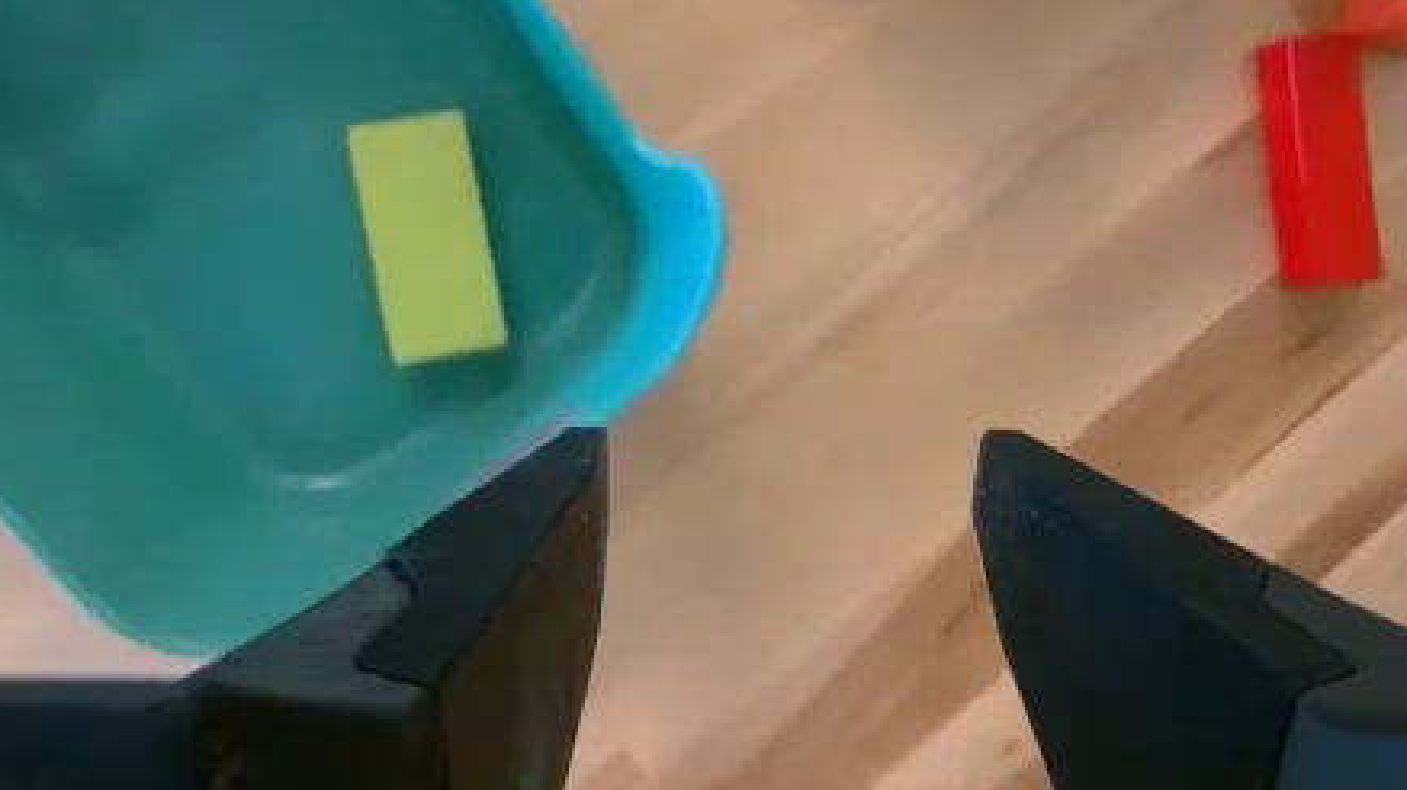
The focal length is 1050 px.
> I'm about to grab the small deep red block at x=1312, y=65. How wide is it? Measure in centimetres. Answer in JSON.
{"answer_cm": 2.9}
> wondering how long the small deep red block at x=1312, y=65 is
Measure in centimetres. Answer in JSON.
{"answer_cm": 7.4}
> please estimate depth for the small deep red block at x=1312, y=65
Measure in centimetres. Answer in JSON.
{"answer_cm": 30.6}
